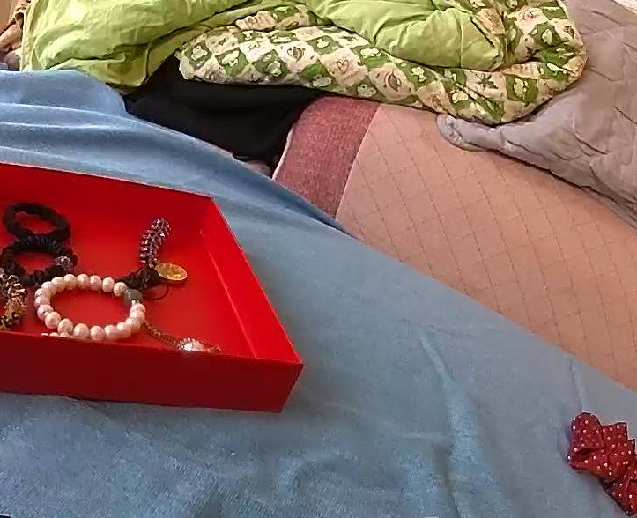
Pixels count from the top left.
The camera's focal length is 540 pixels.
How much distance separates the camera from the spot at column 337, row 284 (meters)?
0.501m
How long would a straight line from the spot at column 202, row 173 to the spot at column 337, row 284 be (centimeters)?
23.5cm
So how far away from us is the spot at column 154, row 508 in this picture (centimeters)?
20.1cm
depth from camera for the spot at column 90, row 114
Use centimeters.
58.9cm
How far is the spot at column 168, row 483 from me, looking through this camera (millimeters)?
217mm
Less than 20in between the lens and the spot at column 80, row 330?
yep
